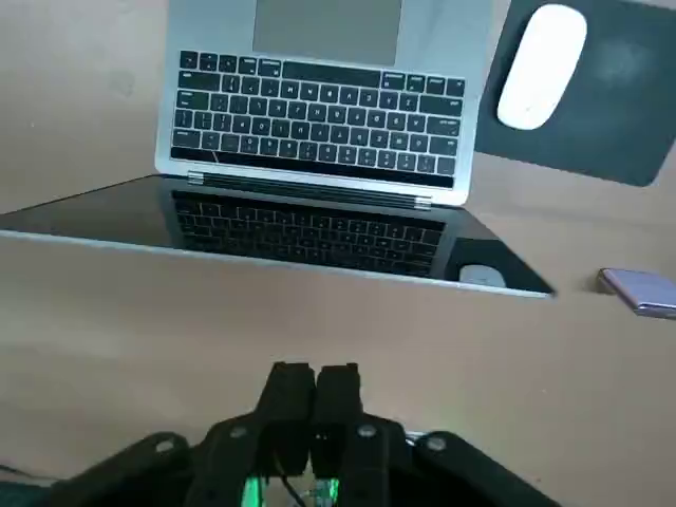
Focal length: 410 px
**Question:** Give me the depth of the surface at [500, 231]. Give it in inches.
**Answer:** 19.2 in

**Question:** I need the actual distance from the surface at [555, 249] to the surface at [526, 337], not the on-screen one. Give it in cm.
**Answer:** 12.8 cm

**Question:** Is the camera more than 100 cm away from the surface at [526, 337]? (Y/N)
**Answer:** N

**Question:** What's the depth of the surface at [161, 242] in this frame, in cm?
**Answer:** 21.2 cm

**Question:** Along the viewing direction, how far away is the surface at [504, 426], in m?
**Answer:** 0.607 m

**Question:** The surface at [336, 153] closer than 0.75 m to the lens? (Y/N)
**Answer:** Y

